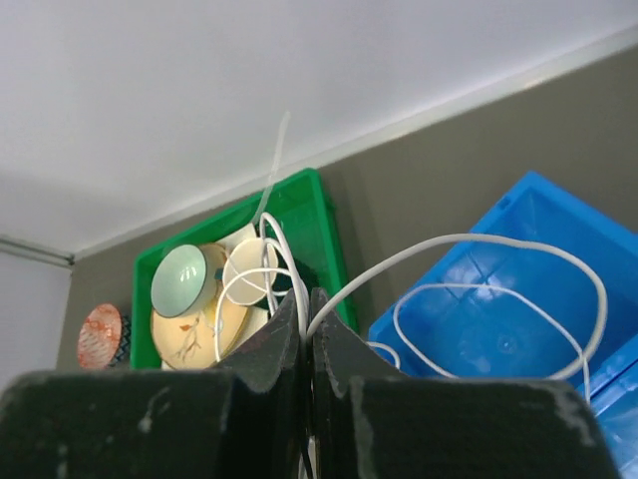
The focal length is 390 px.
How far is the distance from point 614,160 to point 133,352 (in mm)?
681

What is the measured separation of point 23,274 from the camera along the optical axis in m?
0.86

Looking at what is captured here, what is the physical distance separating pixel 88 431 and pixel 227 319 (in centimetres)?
56.1

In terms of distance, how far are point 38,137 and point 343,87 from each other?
1.466 ft

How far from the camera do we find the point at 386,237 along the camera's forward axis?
51.6 centimetres

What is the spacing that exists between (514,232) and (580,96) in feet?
0.67

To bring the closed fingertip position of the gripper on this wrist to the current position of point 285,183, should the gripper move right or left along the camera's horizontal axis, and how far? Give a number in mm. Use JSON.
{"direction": "left", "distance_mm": 43}

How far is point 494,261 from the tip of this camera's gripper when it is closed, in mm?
328

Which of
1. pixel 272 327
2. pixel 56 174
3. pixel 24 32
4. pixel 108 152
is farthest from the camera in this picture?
pixel 56 174

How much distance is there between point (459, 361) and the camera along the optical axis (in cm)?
42.0

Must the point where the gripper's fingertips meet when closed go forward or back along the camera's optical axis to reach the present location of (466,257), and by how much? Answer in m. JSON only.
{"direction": "forward", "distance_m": 0.215}

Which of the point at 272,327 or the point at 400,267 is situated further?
the point at 400,267

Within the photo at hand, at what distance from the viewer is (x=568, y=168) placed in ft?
1.41

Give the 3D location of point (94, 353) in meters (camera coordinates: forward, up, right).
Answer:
(0.668, -0.191, -0.388)

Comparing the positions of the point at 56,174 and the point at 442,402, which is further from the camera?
the point at 56,174

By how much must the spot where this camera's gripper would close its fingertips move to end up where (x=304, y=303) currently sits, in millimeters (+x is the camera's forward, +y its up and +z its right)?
(-24, 1, -1)

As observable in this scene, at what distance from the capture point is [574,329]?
14.85 inches

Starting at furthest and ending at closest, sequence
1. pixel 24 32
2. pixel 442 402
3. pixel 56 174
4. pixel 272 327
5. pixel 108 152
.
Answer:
pixel 56 174
pixel 108 152
pixel 24 32
pixel 272 327
pixel 442 402

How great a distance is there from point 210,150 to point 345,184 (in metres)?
0.22

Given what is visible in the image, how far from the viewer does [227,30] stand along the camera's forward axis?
0.43 metres

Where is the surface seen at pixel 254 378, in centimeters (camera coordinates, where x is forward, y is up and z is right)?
(6.9, -2.4, -1.1)

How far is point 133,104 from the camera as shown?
51.5cm

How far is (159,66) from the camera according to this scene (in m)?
0.46

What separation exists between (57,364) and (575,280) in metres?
0.92

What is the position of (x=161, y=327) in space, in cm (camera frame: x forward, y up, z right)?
(62.5, -13.6, -25.2)

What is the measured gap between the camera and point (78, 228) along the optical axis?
821 mm

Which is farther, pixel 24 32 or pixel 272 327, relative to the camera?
pixel 24 32
